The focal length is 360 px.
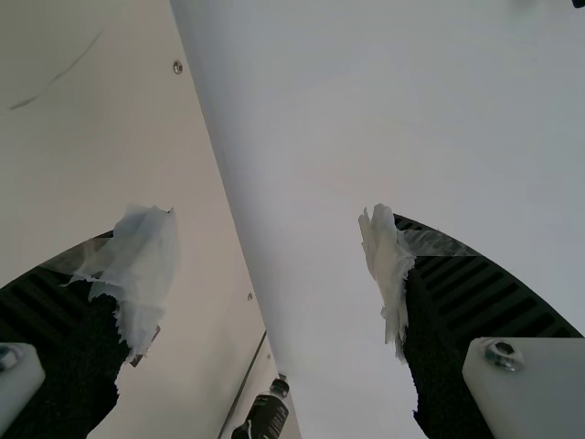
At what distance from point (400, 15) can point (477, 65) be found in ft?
0.295

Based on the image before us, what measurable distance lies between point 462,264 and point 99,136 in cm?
31.9

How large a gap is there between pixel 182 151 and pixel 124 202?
100 mm

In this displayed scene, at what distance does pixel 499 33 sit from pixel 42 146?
1.315 ft

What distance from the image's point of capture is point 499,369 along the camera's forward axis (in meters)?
0.063

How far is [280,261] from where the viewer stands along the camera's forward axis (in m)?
0.665

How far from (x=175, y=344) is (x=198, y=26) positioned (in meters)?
0.407

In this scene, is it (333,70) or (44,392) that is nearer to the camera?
(44,392)

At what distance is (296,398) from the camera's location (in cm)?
108.2

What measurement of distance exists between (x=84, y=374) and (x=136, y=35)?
337mm

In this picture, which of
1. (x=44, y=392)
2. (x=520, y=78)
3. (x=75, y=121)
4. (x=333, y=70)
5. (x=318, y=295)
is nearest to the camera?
(x=44, y=392)

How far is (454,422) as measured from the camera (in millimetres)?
70

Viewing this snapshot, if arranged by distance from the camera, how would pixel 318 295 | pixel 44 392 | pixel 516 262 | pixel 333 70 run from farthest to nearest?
pixel 318 295
pixel 516 262
pixel 333 70
pixel 44 392

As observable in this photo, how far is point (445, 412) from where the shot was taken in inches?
2.90

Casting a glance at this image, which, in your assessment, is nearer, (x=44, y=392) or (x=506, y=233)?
(x=44, y=392)

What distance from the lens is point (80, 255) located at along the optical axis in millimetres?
96

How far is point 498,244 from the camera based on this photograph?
0.470 metres

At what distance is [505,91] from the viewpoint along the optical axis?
1.158 ft

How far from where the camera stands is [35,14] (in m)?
0.247

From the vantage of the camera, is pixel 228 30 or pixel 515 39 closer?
pixel 515 39

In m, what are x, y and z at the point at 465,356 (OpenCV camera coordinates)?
(0.034, 0.028, 0.069)

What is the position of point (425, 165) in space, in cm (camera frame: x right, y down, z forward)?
(16.3, -5.9, 43.6)

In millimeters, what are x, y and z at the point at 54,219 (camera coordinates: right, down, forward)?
(-194, 4, 287)
